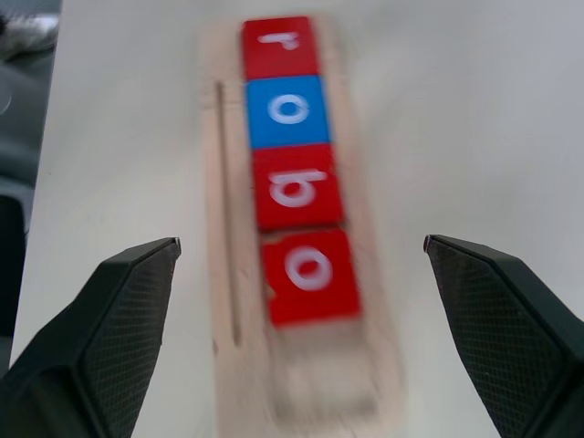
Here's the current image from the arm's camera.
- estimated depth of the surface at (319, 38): 160 mm.
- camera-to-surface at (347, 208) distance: 134 mm.
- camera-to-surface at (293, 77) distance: 142 mm.
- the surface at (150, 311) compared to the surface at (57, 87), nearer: The surface at (150, 311).
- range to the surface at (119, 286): 67 mm.
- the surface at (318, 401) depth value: 115 mm.
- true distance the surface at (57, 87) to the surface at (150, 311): 141 mm.
